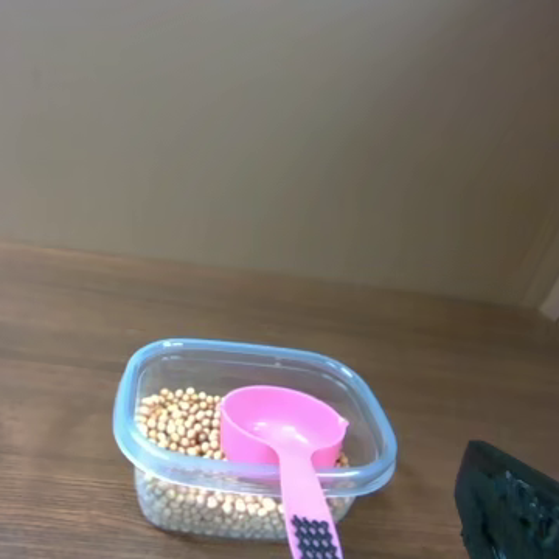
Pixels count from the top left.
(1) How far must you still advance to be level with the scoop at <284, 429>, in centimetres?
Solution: Still 18.8 centimetres.
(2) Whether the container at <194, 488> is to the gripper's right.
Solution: no
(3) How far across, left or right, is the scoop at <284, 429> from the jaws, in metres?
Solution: Close to 0.045 metres to the right.
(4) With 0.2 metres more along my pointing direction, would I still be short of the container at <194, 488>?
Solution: no
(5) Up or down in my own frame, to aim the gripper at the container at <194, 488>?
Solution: Shift down.
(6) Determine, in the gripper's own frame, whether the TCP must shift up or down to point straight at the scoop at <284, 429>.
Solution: Go down.
